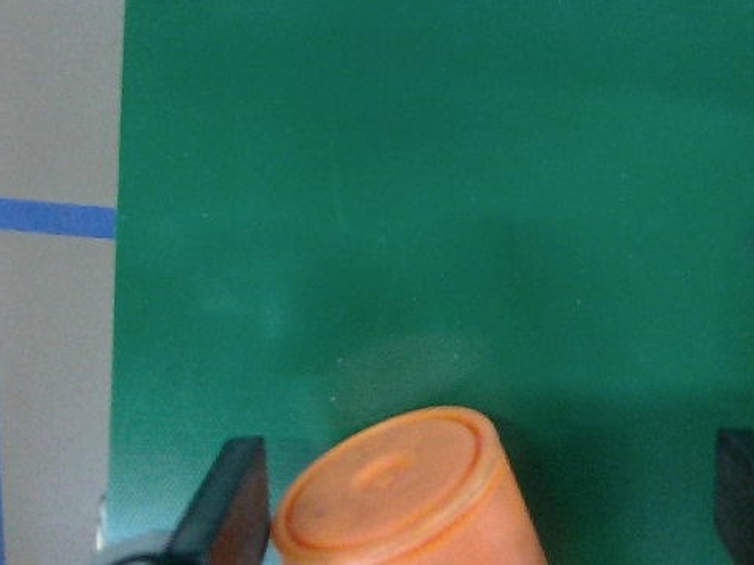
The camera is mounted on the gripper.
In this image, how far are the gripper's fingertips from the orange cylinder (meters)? Estimated at 0.035 m.
